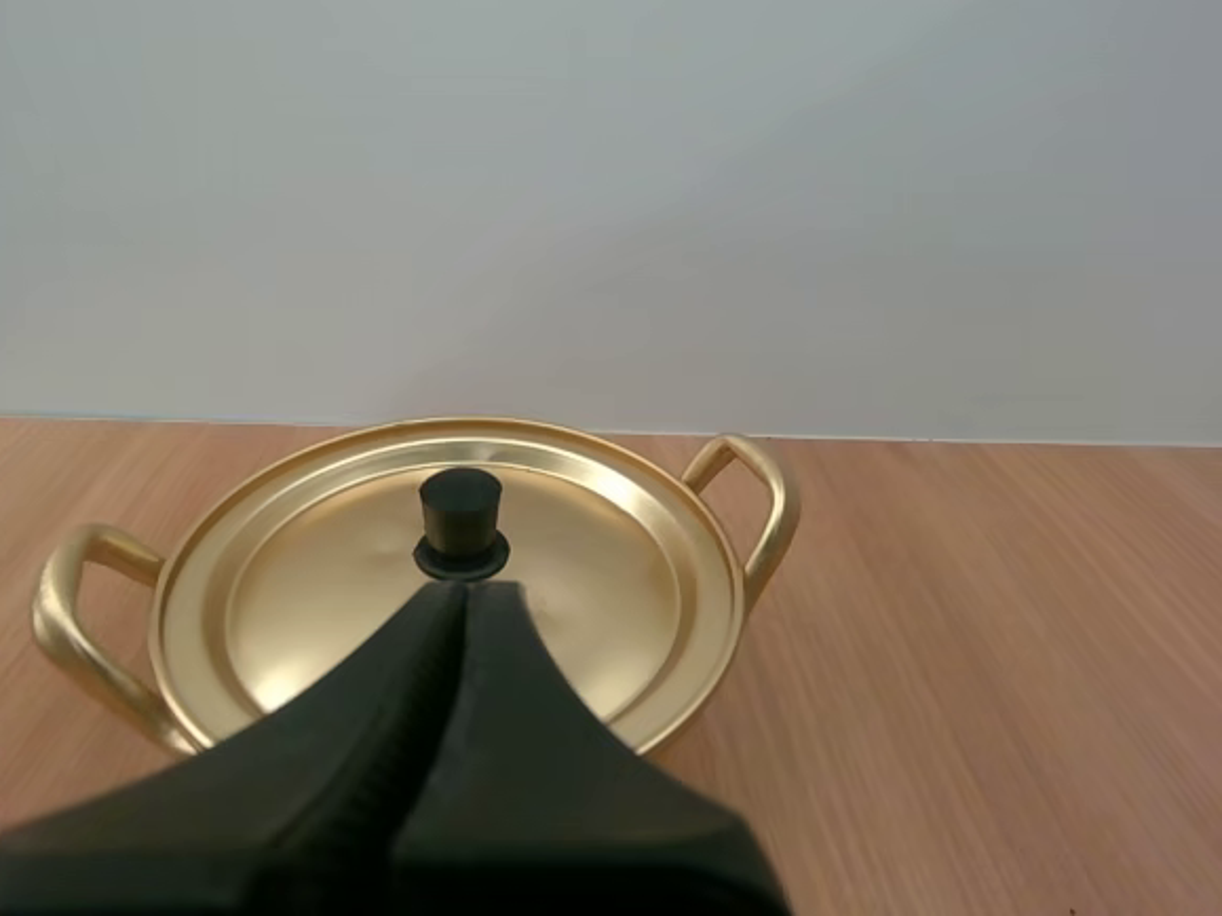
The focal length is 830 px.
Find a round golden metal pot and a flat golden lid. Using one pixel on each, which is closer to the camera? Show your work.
Round golden metal pot: pixel (705, 651), depth ≈ 21.5 cm
Flat golden lid: pixel (600, 560), depth ≈ 25.6 cm
Depths: 21.5 < 25.6
Answer: round golden metal pot
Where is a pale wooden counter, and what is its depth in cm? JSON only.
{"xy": [1012, 623], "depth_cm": 32.9}
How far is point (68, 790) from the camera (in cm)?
25.3
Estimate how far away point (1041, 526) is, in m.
0.39
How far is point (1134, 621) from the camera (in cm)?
33.2
